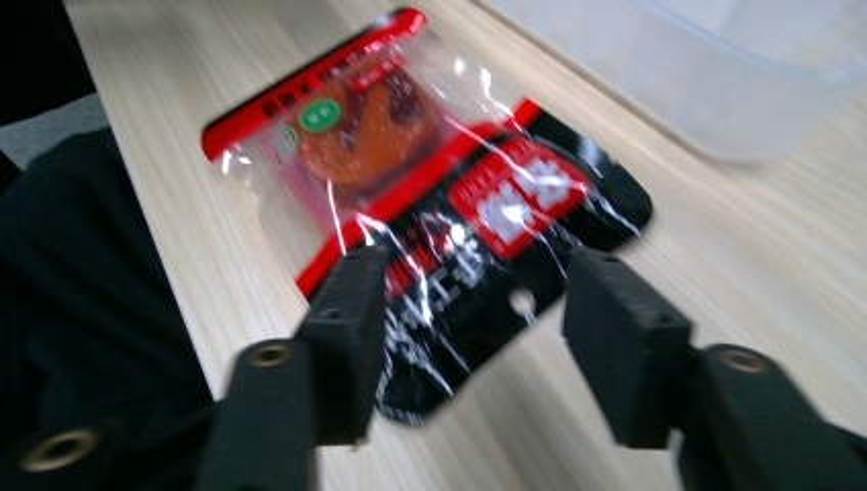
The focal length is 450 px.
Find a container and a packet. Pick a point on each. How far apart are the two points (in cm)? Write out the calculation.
Container: at (739, 70), depth ≈ 12.5 cm
Packet: at (434, 170), depth ≈ 16.6 cm
Gap across the image ≈ 8.9 cm
Depth gap = 16.6 − 12.5 = 4.1 cm
Total distance = √(gap across the image² + depth gap²) = √(8.9² + 4.1²) = 9.8 cm
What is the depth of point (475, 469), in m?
0.131
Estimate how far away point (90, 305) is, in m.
0.246
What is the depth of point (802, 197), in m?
0.154
